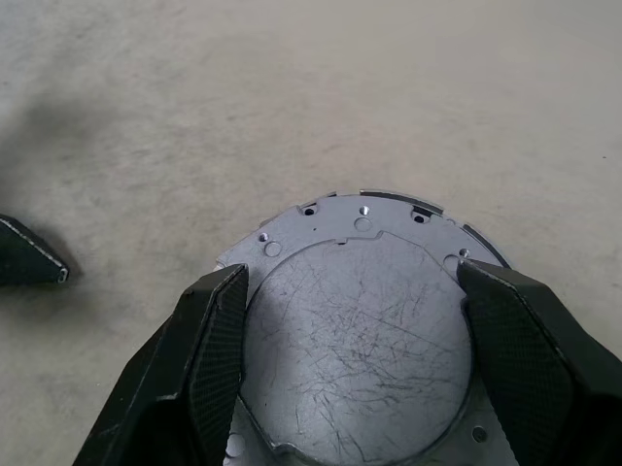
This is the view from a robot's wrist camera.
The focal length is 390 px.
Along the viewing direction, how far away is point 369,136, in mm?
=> 177 mm
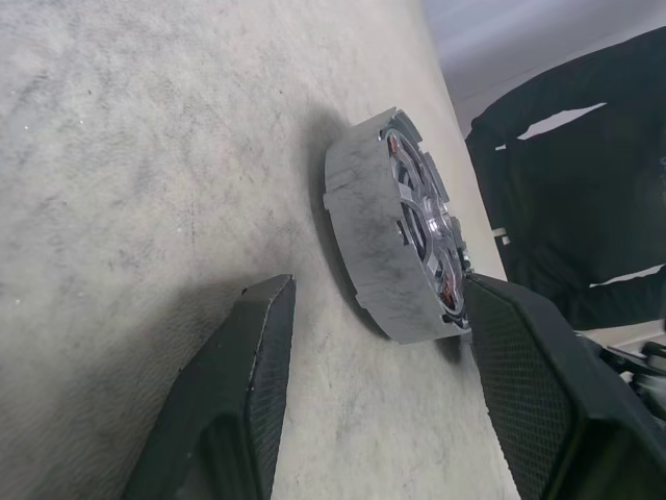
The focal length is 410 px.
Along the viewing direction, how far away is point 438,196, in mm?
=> 187 mm
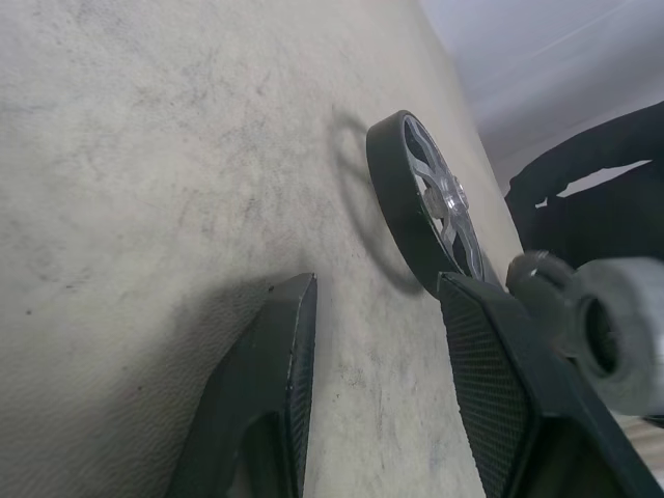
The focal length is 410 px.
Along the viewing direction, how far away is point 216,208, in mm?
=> 93 mm
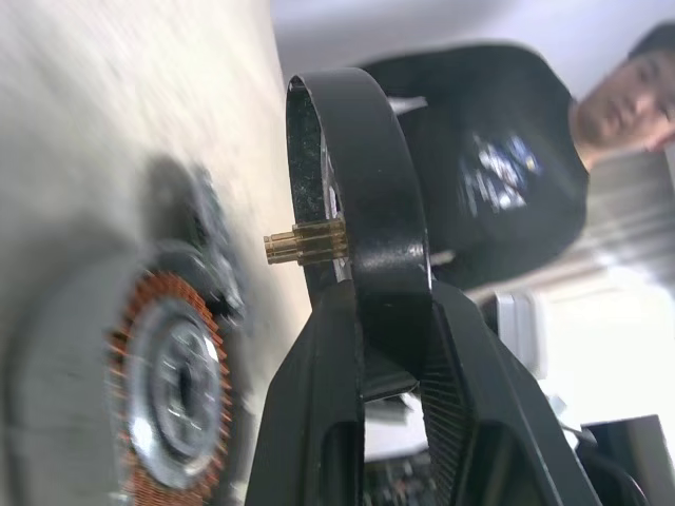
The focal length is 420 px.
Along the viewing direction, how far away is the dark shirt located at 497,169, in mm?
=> 869 mm
